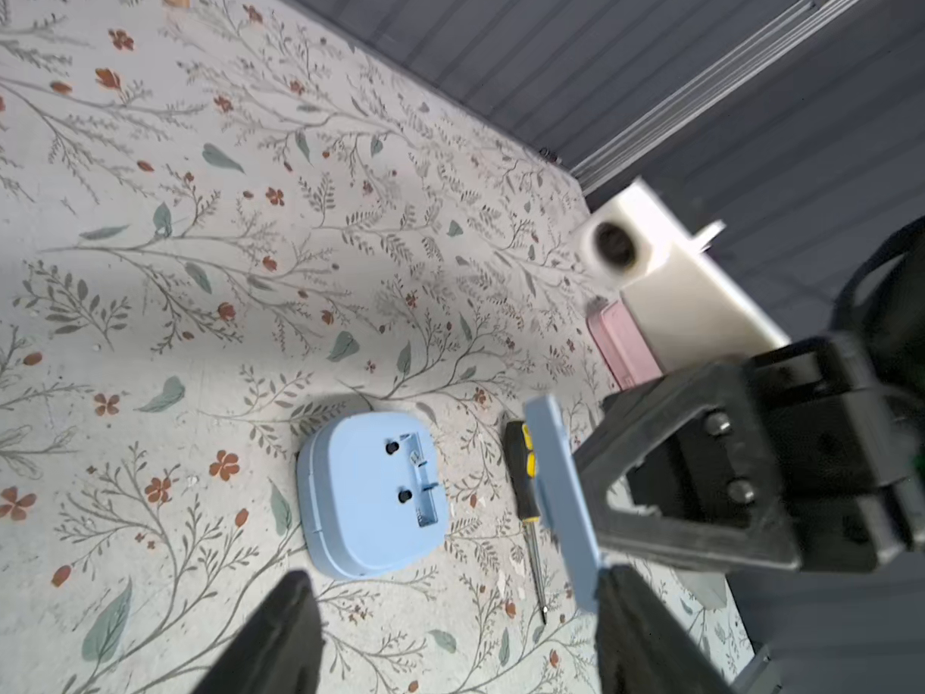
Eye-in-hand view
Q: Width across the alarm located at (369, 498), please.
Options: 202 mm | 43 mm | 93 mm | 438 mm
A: 93 mm
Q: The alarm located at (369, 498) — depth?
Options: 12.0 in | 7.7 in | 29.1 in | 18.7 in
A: 12.0 in
